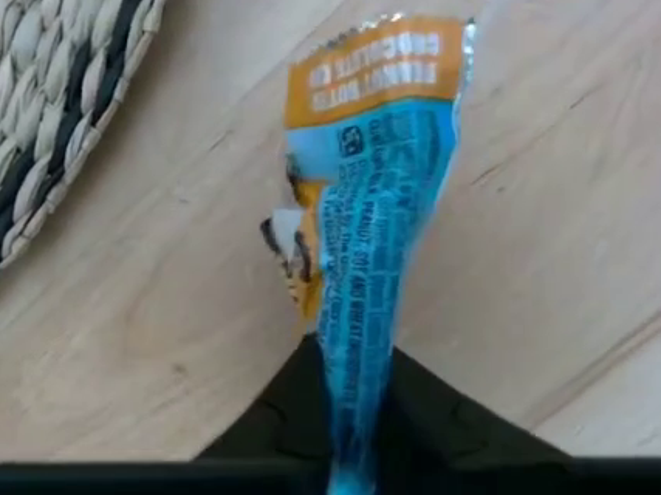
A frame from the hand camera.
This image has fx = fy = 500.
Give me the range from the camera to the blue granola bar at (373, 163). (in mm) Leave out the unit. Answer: 78
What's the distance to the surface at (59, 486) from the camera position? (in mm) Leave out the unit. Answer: 33
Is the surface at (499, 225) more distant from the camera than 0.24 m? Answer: Nope.
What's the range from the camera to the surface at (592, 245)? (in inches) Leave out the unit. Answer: 5
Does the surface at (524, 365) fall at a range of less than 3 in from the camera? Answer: Nope.
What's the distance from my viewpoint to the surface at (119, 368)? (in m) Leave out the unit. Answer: 0.11
